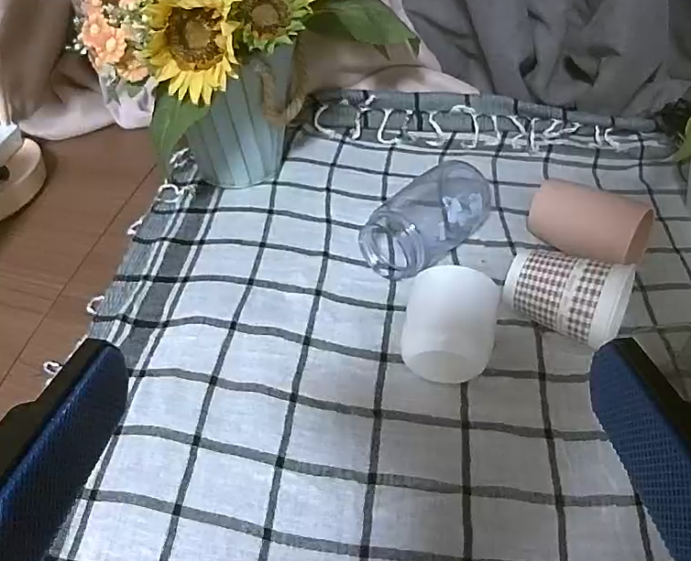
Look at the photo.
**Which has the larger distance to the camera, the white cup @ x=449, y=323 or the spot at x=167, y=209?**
The spot at x=167, y=209

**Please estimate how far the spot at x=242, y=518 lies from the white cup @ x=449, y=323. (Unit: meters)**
Around 0.184 meters

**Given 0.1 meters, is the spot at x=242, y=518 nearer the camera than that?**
No

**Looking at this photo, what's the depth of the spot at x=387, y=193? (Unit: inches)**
Around 22.7 inches

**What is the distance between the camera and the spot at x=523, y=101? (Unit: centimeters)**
Around 63.1 centimeters

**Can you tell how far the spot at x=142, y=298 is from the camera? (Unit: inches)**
Around 18.2 inches

